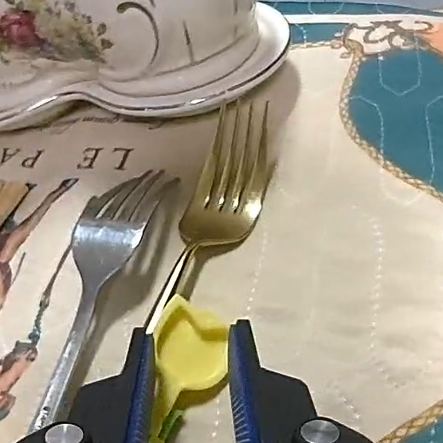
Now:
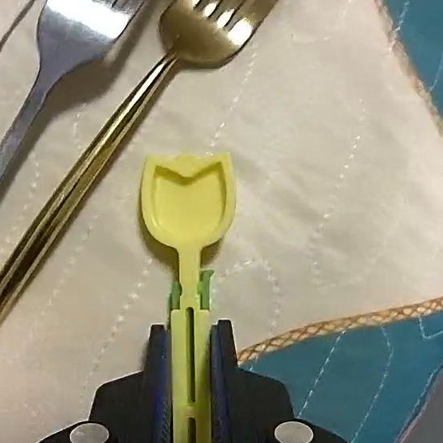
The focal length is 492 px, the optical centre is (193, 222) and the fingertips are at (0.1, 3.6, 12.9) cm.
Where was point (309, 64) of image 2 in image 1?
[315, 213]
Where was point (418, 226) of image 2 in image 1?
out of view
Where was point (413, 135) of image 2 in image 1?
[432, 224]
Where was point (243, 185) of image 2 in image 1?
[287, 333]
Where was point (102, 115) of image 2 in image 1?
[146, 312]
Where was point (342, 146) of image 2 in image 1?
[368, 264]
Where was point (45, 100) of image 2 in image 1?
[92, 314]
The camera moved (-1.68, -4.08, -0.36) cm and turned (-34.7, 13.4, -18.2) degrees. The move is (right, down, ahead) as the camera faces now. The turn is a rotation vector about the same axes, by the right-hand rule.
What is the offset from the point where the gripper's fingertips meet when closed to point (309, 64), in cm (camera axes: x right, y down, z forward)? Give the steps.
Same point in image 1: (315, 213)
Lens distortion: large, but it has little effect on this depth
Without the rotation = (315, 213) rotated by (34.7, -13.4, 18.2) degrees = (258, -90)
Shift in y = -90 - 64 = -154 px
Pixels from centre = -90 - 222 = -312 px
Depth = (focal length * move down - pixels from centre * move ahead) / shift = (492 * (-4.08) - (-312) * (-0.36)) / (-154) = (-2007.36 - 112.32) / (-154) = -2119.68 / (-154) = 13.8 cm
Right of the camera: about 3.4 cm
Down from the camera: about -4.7 cm
Offset = (right, down, depth) - fingertips = (3.4, -4.7, 13.8) - (0.1, 3.6, 12.9) = (3.3, -8.3, 0.9) cm
Between the fingers? no
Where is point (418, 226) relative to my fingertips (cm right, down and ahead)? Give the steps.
Same point in image 1: out of view, so can't triangulate
Depth by eye: about 14.0 cm
Right of the camera: about 6.9 cm
Down from the camera: about 0.1 cm
Offset = (right, down, depth) - fingertips = (6.9, 0.1, 14.0) - (0.1, 3.6, 12.9) = (6.8, -3.5, 1.1) cm
Between the fingers? no
